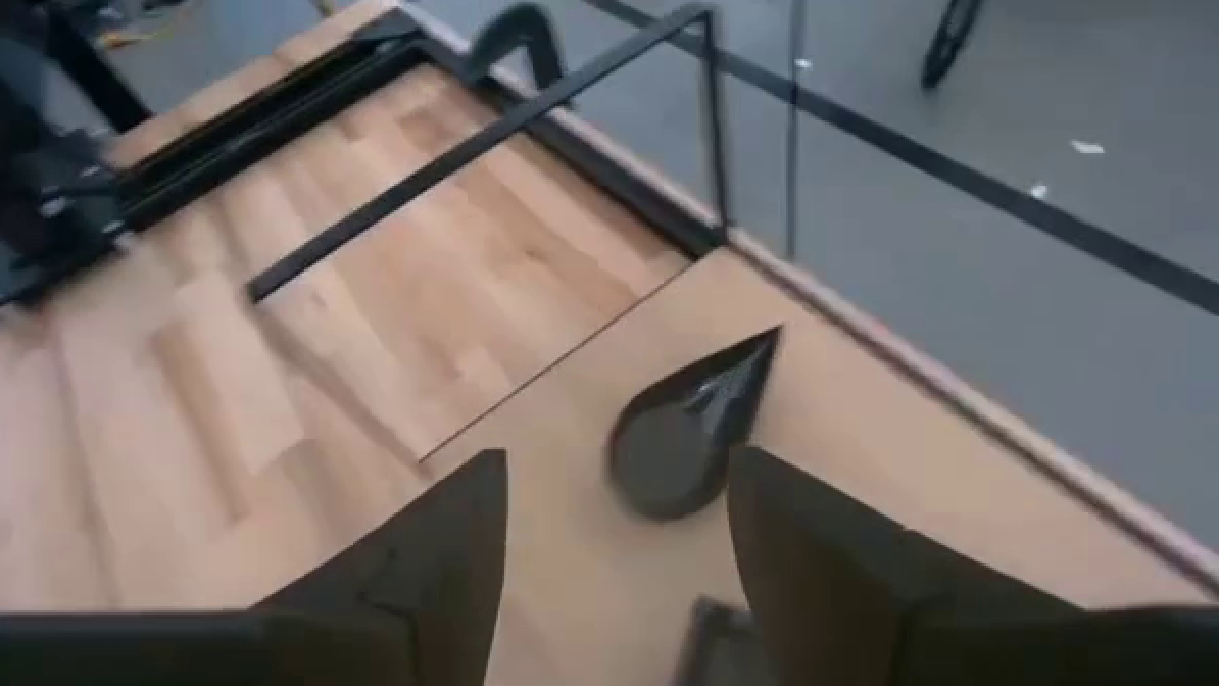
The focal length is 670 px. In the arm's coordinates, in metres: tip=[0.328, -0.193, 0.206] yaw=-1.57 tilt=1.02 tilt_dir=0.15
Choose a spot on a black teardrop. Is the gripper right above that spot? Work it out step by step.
Black teardrop: at (689, 431)
Going straight down, the gripper lands at: (693, 676)
Offset right in the image ≈ 0.009 m
Offset up in the image ≈ 0.094 m
Image right, in the arm's axes = (cos(yaw), sin(yaw)) = (cos(-1.57), sin(-1.57)) = (0.001, -1.000)
Image up, in the arm's axes = (-sin(yaw), cos(yaw)) = (1.000, 0.001)
Move = offset right × image right + offset up × image up = 0.009 × (0.001, -1.000) + 0.094 × (1.000, 0.001) = (0.094, -0.009) m
Target = tip + move = (0.328, -0.193) + (0.094, -0.009) = (0.422, -0.202) m
Distance to move = √(0.094² + (-0.009)²) = 0.094 m
Lined up (within 0.02 m)? 0.094 ≥ 0.02, so no
